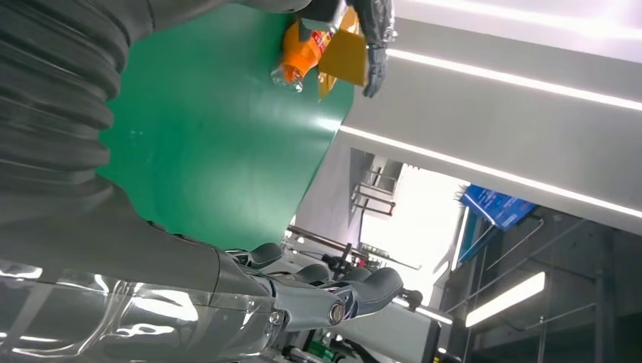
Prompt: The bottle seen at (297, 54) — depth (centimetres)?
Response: Looks like 56.4 cm.

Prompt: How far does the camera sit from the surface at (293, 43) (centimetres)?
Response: Somewhere near 56.0 cm.

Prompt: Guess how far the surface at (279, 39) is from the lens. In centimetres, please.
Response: 58.9 cm, roughly.

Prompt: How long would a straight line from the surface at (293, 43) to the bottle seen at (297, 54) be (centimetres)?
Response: 2.0 cm or so.

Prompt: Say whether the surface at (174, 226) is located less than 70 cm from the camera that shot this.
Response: Yes.

